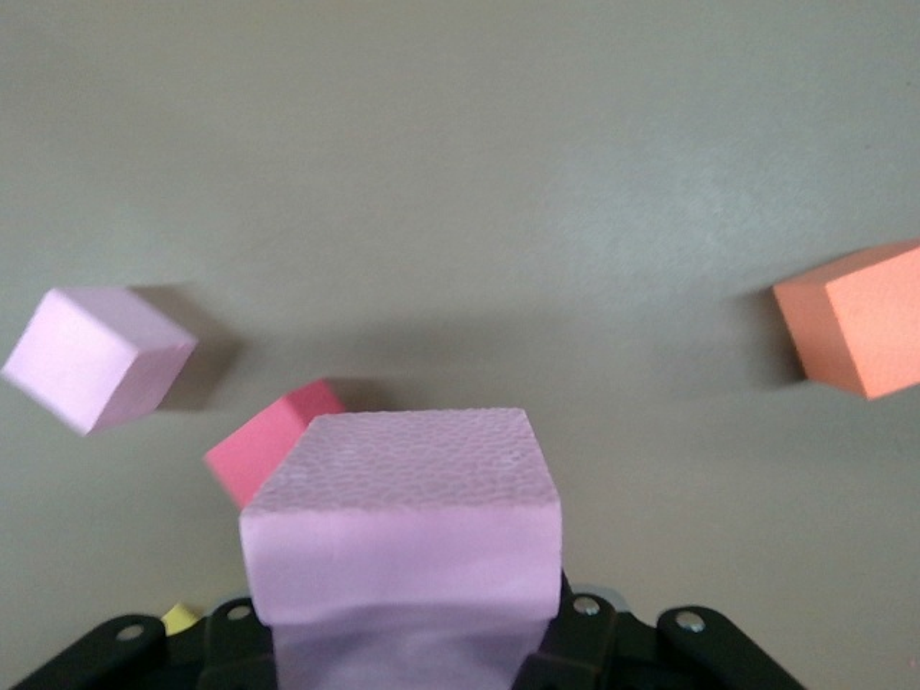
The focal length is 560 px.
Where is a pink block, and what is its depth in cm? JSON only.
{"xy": [247, 456], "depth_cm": 30.3}
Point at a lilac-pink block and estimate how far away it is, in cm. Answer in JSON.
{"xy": [97, 355], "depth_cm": 30.8}
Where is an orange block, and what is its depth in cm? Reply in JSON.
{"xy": [851, 309], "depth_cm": 25.8}
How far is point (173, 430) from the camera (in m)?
0.373
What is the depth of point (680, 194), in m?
0.318
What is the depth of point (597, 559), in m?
0.346
